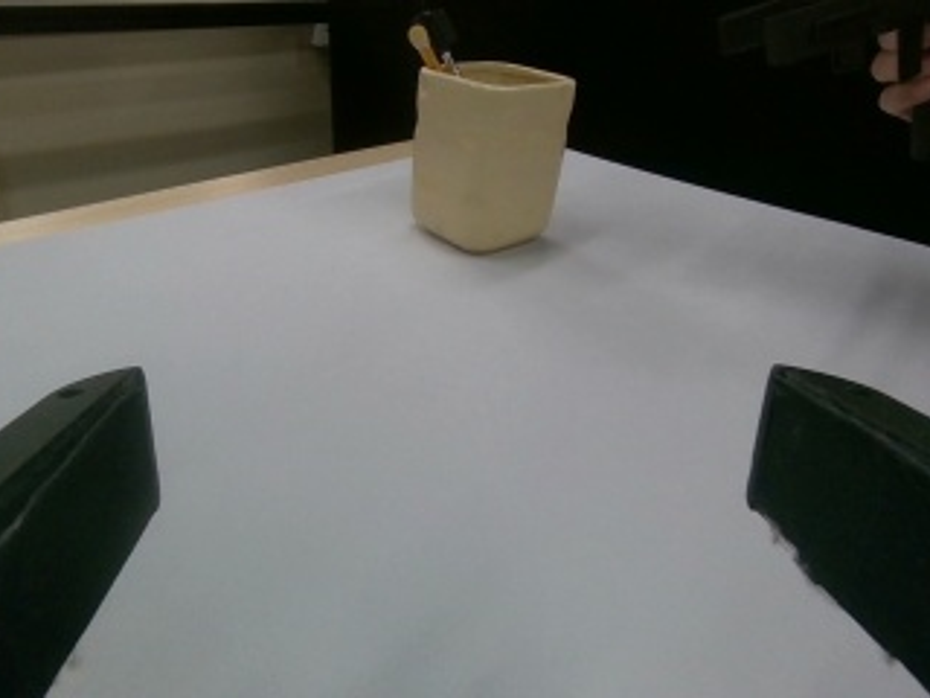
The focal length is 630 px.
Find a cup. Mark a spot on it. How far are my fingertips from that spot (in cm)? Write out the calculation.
Where the fingertips would meet: pixel (444, 391), depth ≈ 11.4 cm
Cup: pixel (495, 109), depth ≈ 37.5 cm
Forward = object depth − fingertip depth = 37.5 − 11.4 = 26.1 cm
Right of the fingertips ≈ 5.3 cm
Down from the fingertips ≈ -15.1 cm
Total distance = √(forward² + right² + down²) = √(26.1² + 5.3² + (-15.1)²) = 30.6 cm
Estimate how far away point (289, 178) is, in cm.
61.5
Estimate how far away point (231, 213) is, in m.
0.474
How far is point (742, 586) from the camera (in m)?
0.214
